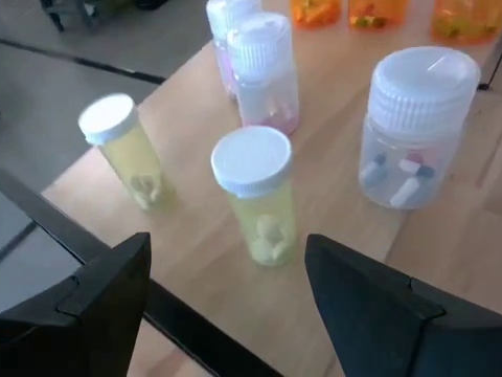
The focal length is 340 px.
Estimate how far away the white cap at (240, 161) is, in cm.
11.1
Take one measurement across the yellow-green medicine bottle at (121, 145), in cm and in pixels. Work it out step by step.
Actual size ≈ 6.3 cm
Opposite edges: (99, 100), (153, 207)
Size in pixels = √((153 − 99)² + (207 − 100)²) = 120 px
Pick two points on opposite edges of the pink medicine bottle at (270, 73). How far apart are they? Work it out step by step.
Actual size ≈ 3.2 cm
Opposite edges: (235, 77), (295, 71)
Size in pixels = √((295 − 235)² + (77 − 71)²) = 60 px
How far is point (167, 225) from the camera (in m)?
0.182
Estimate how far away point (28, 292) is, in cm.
147.3
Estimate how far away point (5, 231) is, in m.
1.758
